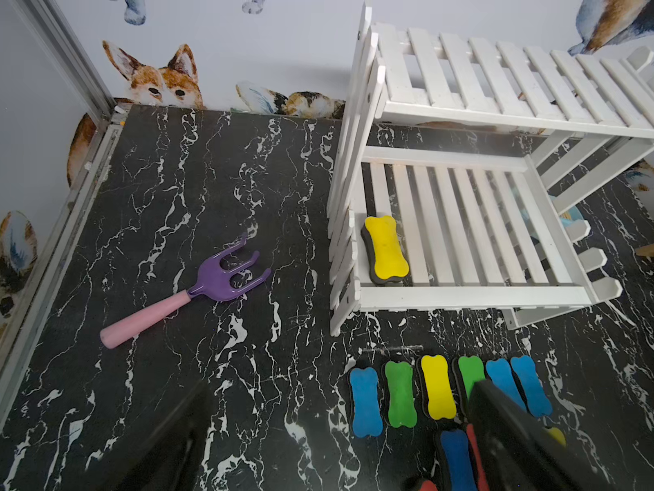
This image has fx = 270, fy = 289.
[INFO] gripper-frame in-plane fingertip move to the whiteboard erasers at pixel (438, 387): Right: 12.8cm, down: 23.8cm.
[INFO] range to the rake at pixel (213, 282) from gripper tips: 34.4cm.
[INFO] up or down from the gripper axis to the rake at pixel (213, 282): Down.
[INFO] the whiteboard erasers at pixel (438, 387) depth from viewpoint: 36.2cm.
